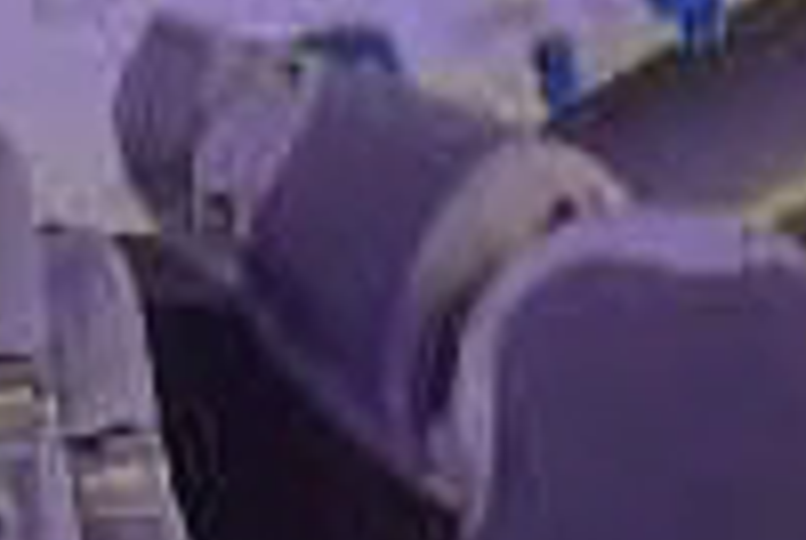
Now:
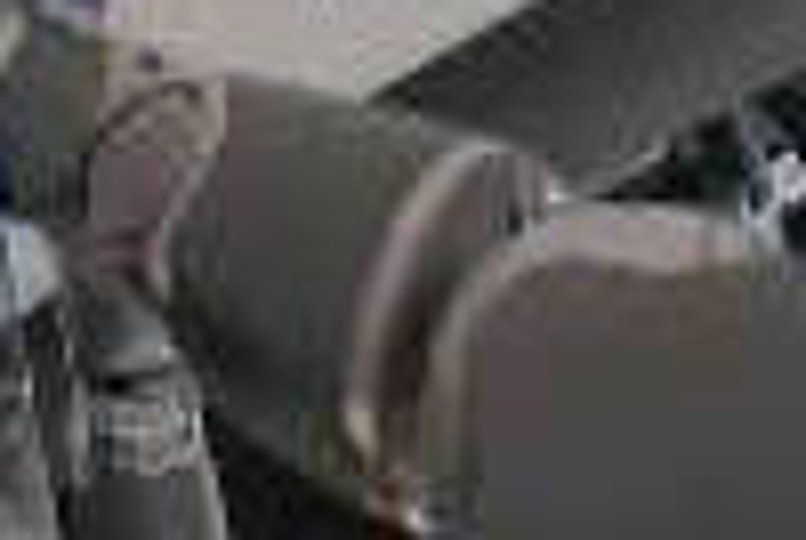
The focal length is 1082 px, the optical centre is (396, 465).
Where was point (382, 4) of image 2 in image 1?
out of view
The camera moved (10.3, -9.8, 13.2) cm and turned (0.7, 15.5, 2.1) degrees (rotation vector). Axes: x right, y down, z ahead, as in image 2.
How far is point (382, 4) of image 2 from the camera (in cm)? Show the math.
In image 1: out of view, so can't triangulate
Depth by eye ≈ 19.2 cm
